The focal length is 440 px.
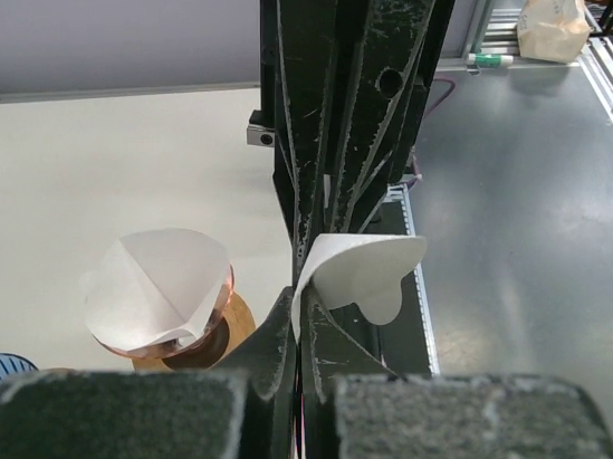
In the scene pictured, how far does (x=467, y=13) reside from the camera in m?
0.809

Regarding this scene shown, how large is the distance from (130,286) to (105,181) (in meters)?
0.434

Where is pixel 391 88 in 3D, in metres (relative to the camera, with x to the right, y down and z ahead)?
(0.029, -0.047, 0.149)

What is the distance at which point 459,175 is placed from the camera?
69.9cm

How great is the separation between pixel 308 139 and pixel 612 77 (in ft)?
3.016

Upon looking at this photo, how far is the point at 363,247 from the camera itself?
5.51 inches

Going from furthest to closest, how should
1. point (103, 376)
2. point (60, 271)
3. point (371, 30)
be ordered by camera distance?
point (60, 271) > point (371, 30) > point (103, 376)

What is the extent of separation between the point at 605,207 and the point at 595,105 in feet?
0.768

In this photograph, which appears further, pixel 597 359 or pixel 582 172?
pixel 582 172

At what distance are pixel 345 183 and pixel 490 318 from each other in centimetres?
48.8

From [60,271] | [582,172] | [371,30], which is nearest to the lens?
[371,30]

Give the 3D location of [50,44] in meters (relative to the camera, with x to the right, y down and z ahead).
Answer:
(-0.491, -0.355, 0.839)

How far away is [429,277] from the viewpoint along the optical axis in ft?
1.967

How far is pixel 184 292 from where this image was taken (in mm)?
378

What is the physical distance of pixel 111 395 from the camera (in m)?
0.033

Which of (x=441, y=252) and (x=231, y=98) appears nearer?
(x=441, y=252)

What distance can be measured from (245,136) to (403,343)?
1.448ft

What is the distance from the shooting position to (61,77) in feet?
2.939

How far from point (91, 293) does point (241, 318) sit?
0.481ft

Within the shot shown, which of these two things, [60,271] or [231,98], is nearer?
[60,271]

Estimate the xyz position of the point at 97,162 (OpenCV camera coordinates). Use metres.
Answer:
(-0.358, -0.115, 0.747)

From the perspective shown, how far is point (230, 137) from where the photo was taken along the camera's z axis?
767 mm

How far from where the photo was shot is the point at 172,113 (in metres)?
0.810
